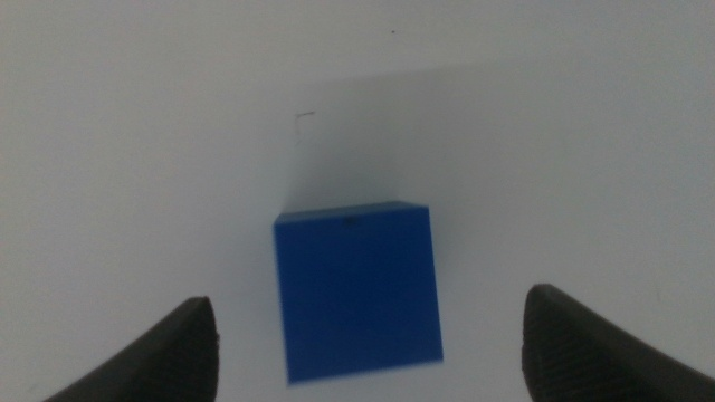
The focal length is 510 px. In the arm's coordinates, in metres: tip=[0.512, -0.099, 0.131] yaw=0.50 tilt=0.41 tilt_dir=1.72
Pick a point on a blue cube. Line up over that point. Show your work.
Blue cube: at (353, 250)
Going straight down, the gripper lands at: (349, 298)
Offset right in the picture: about 0.002 m
Offset up in the picture: about 0.016 m
Picture right, in the arm's axes = (cos(yaw), sin(yaw)) = (cos(0.50), sin(0.50)) = (0.878, 0.479)
Picture up, in the arm's axes = (-sin(yaw), cos(yaw)) = (-0.479, 0.878)
Move = offset right * picture right + offset up * picture up = 0.002 * (0.878, 0.479) + 0.016 * (-0.479, 0.878) = (-0.006, 0.015) m
Target = tip + move = (0.512, -0.099) + (-0.006, 0.015) = (0.506, -0.084) m
Length of the move = sqrt((-0.006)^2 + 0.015^2) = 0.016 m
Lined up to begin with (within 0.02 m)? 0.016 < 0.02, so yes
